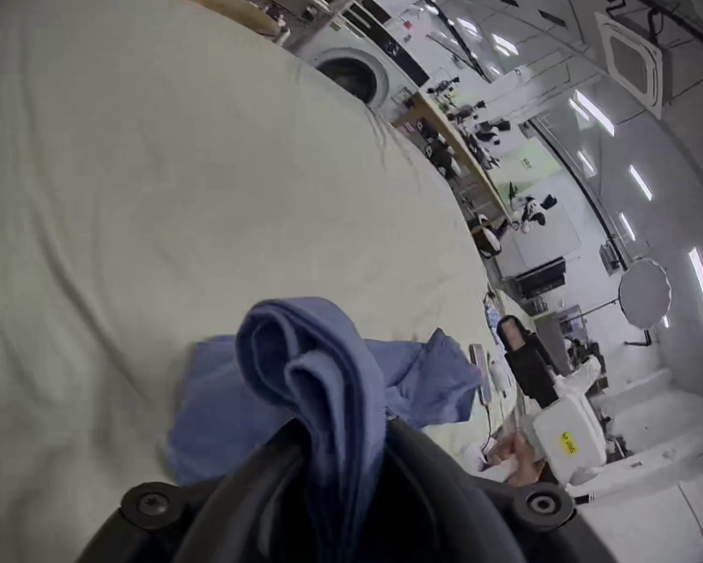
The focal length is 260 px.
Query: Please tell me the depth of the spot at pixel [309, 185] as seen from the camera. (in cm)
Result: ~37.8 cm
Query: how about the spot at pixel [138, 224], is it farther than 40 cm from the camera
Result: nope
Query: Estimate how far from the lens the spot at pixel [438, 142] is. (in cm)
Result: ~405.3 cm
